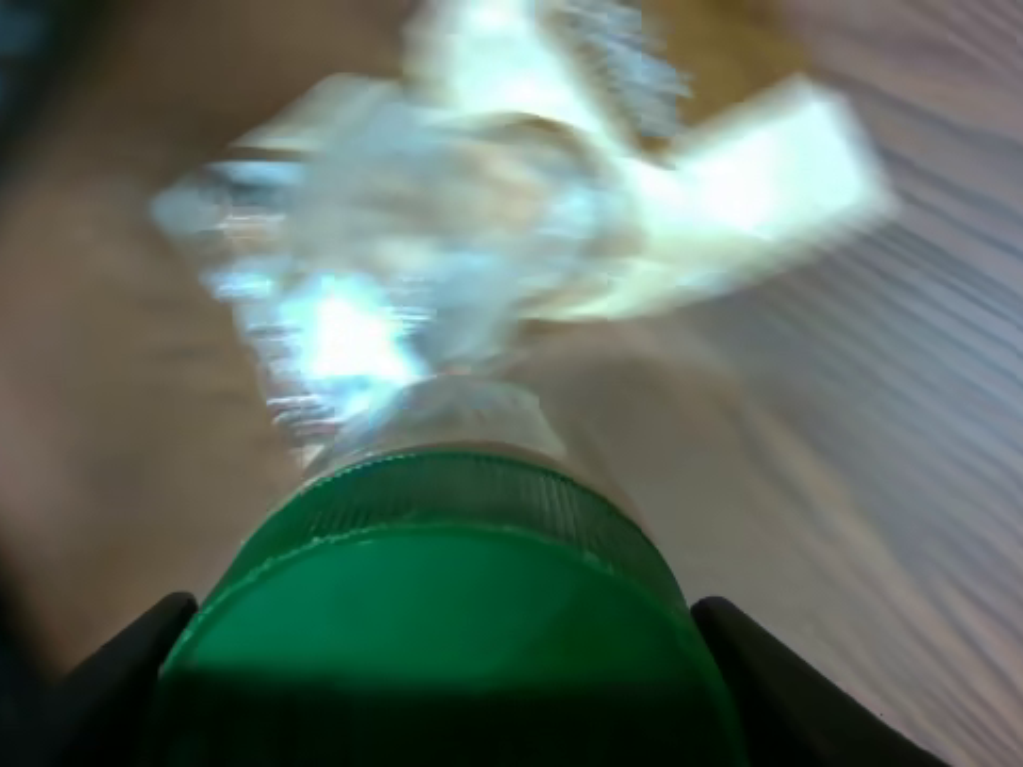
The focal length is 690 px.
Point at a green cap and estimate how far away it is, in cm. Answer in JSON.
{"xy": [440, 625], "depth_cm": 6.5}
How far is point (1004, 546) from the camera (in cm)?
21.3
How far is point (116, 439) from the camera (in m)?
0.388
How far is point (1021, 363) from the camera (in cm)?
21.2
